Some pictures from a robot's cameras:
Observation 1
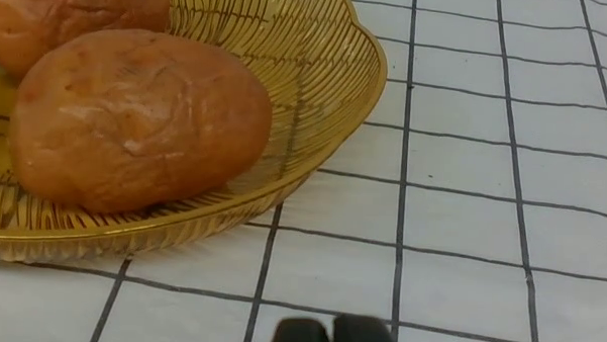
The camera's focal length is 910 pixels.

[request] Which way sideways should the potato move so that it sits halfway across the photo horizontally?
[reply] right
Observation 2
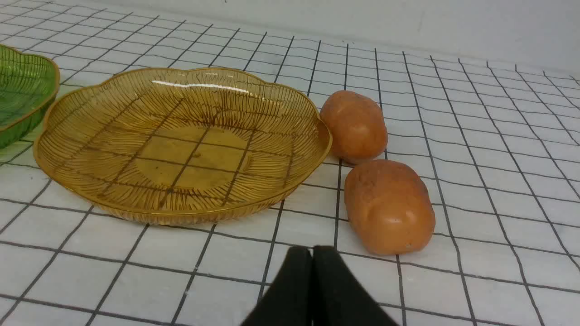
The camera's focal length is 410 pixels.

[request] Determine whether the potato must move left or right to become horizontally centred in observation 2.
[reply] left
